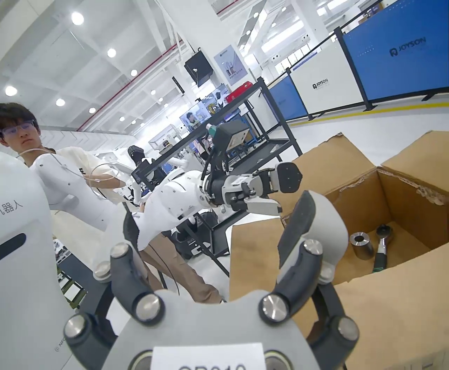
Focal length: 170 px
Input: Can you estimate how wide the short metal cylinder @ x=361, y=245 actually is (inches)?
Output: 1.5
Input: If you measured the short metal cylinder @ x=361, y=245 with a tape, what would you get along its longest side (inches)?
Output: 2.4
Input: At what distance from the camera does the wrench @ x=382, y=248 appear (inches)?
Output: 13.5
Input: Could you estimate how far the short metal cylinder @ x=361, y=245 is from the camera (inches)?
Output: 13.9
